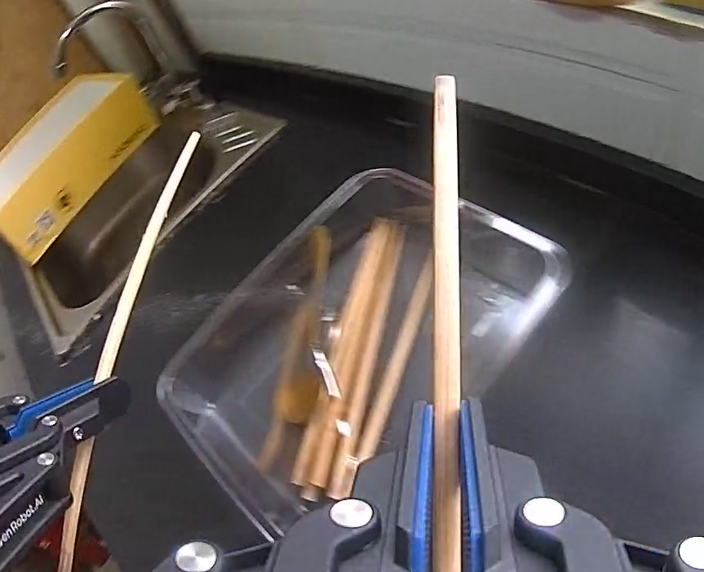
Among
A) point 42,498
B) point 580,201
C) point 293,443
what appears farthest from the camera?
point 580,201

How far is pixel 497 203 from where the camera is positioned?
1.389ft

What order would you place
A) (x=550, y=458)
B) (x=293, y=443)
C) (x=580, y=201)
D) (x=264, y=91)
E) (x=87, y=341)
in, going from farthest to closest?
1. (x=264, y=91)
2. (x=87, y=341)
3. (x=580, y=201)
4. (x=293, y=443)
5. (x=550, y=458)

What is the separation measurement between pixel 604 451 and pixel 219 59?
782mm

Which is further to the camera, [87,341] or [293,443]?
[87,341]

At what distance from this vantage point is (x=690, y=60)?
25.2cm

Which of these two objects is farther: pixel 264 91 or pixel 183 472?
pixel 264 91

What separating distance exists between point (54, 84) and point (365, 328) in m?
0.848

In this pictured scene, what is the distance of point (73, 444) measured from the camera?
17.2cm

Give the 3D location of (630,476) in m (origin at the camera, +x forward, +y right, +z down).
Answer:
(0.261, 0.170, 0.120)

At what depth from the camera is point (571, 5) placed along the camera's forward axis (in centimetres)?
29.1

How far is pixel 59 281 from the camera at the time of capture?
1.996 feet

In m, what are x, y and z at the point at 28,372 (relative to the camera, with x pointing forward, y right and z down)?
(0.526, -0.411, 0.102)

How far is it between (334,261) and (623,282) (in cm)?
24.1

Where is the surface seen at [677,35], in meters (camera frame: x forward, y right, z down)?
(0.246, 0.204, -0.169)

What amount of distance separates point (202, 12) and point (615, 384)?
0.767 metres

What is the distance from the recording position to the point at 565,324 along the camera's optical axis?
33.6 centimetres

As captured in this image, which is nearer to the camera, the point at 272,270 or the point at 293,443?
the point at 293,443

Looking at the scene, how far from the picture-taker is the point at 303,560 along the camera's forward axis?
0.067 metres

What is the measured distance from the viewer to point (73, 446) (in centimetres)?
17.3

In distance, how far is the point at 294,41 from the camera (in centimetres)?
58.5

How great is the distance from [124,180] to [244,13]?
0.965ft

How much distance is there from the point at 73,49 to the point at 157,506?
0.865 metres
